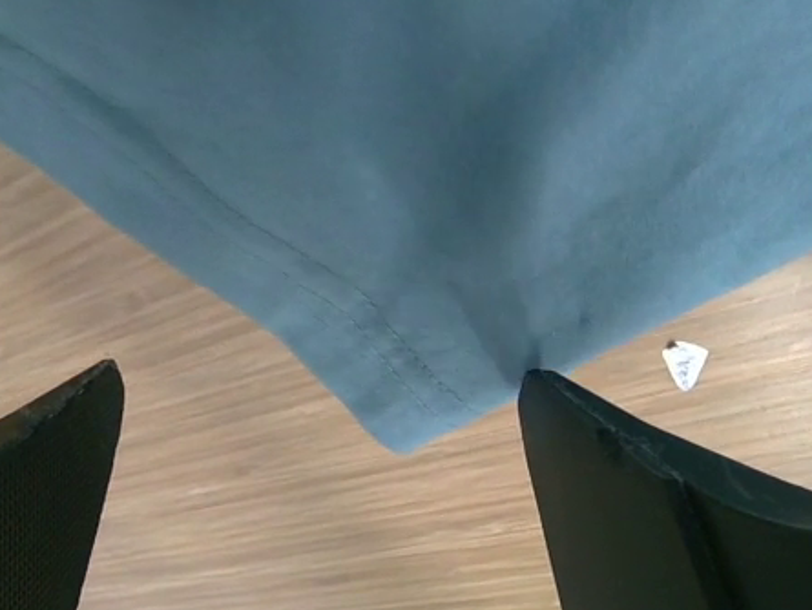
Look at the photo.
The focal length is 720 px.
- What's the forward offset of the dusty blue-grey cloth t-shirt located at [469, 112] from the fingertips along the tool axis in cm?
- 2.2 cm
- Determine if the dusty blue-grey cloth t-shirt located at [469, 112] is positioned left of the end effector.
(A) Yes (B) No
- (B) No
- On which side, left or right, of the fingers is the small white scrap located at [683, 358]?
(A) left (B) right
- (B) right
